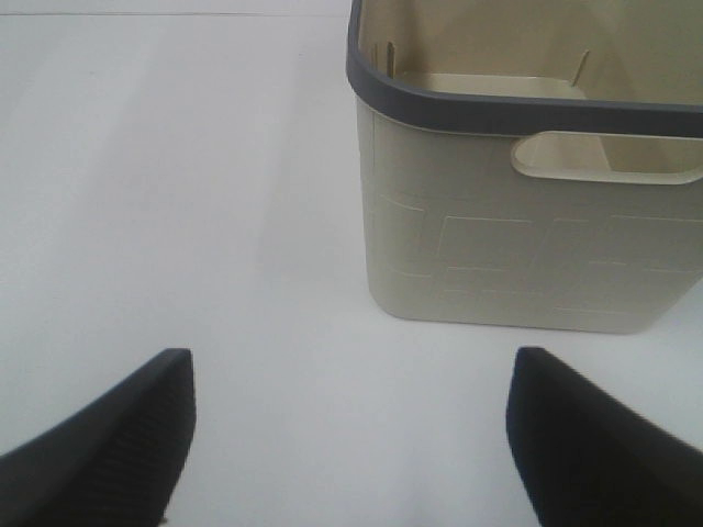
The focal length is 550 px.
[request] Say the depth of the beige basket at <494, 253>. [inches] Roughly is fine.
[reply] 13 in
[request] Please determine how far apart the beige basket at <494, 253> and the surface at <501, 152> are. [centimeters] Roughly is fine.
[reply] 9 cm
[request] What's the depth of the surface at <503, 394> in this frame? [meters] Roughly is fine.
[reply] 0.38 m
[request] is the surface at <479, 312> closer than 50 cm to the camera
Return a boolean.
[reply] true
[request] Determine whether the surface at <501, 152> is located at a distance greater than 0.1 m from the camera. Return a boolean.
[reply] true
